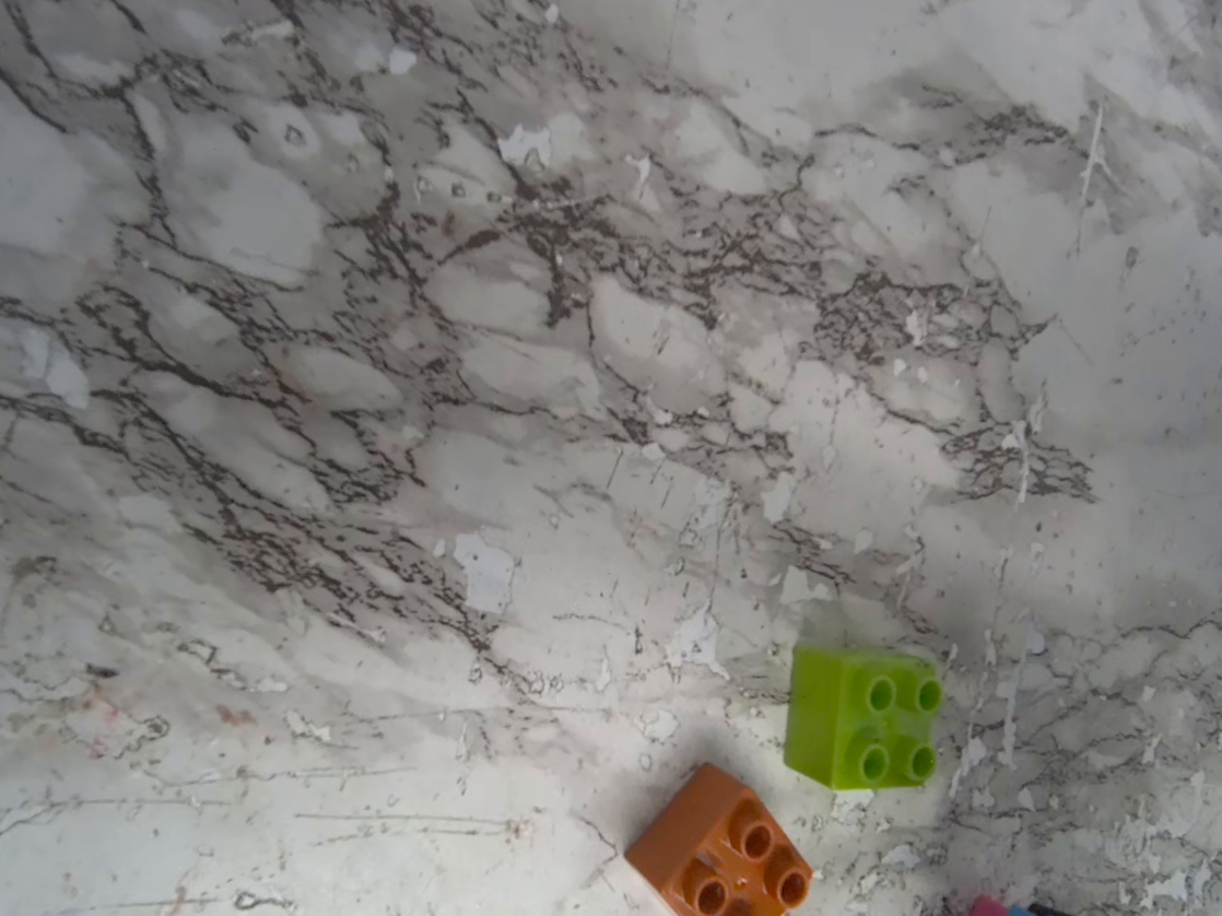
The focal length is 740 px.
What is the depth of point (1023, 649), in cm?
23.4
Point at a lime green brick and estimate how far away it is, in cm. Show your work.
Position in the image: (865, 719)
Edge pixels: (787, 713), (934, 727)
Size in the image = sqrt((934 - 787)^2 + (727 - 713)^2) = 148 px
Real size: about 3.7 cm
Depth = focal length * real size / size in the image = 740 * 3.7 / 148 = 18.5 cm
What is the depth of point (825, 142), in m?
0.195
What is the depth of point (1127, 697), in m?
0.254
